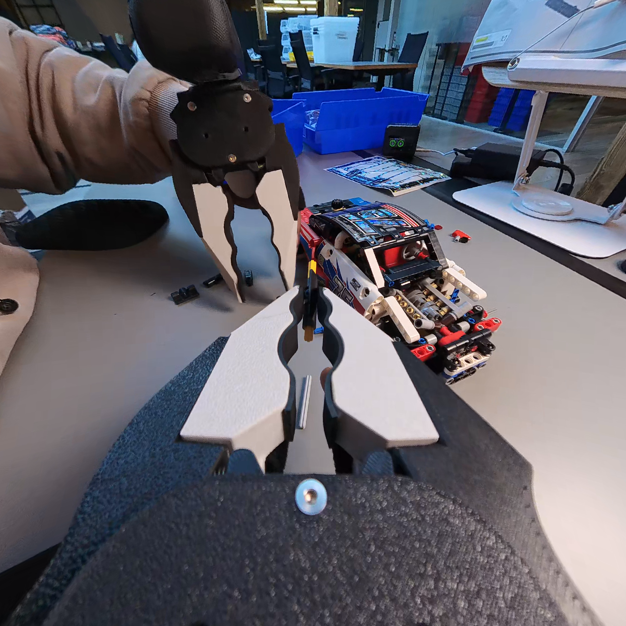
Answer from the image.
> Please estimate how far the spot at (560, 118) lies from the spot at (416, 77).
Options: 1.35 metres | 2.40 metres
2.40 metres
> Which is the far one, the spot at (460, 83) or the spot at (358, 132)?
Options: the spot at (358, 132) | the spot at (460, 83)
the spot at (460, 83)
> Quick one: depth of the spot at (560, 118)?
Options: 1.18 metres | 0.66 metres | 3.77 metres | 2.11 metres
3.77 metres
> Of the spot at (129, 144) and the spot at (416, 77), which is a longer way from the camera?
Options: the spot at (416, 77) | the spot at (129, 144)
the spot at (416, 77)
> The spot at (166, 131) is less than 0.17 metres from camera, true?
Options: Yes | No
No
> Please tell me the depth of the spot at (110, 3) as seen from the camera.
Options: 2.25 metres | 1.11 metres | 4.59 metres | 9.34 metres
4.59 metres
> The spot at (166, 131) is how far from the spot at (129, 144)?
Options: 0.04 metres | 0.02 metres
0.04 metres
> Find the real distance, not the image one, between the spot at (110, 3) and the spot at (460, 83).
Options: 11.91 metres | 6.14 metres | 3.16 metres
6.14 metres
